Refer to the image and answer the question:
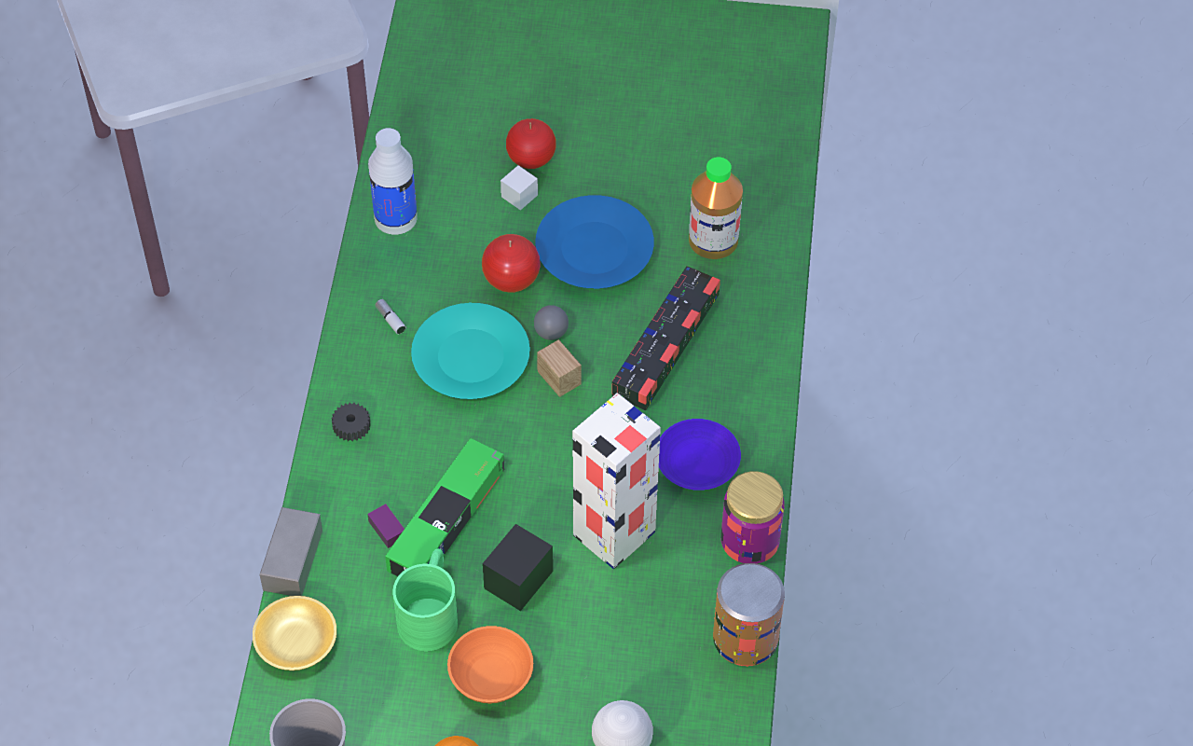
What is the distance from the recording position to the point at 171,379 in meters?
4.000

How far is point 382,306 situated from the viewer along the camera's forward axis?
9.762ft

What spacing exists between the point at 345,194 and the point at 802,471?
38.02 inches

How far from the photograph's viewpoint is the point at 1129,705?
12.016 feet

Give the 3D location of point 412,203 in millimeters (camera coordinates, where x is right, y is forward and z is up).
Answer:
(-232, 3031, 213)

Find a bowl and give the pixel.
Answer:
(294,632)

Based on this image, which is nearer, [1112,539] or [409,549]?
[409,549]

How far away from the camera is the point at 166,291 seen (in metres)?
4.093

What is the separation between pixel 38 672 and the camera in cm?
368.4

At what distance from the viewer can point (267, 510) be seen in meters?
3.854

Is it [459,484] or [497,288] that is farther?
[497,288]

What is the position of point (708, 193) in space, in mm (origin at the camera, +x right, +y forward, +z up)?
(138, 2953, 220)

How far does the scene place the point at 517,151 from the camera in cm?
308.2

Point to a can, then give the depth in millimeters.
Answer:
[748, 614], 2619 millimeters

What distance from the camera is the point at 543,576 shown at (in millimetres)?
2756

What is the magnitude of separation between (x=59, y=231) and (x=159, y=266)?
0.255m

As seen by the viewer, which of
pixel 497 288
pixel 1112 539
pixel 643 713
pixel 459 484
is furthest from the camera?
pixel 1112 539

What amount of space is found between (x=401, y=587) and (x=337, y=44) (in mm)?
1363

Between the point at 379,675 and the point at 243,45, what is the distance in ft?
4.726
